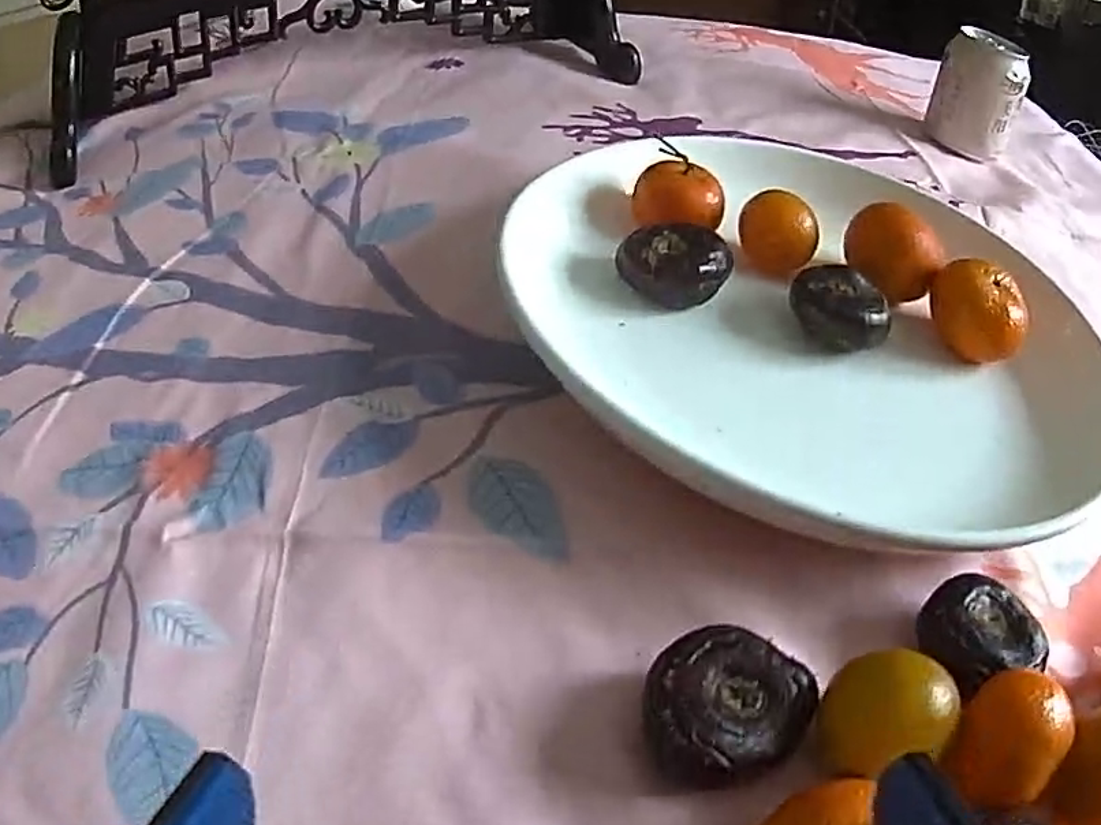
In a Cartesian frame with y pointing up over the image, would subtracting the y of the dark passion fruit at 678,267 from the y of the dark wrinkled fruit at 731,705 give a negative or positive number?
negative

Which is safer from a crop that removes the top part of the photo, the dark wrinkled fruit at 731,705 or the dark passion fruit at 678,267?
the dark wrinkled fruit

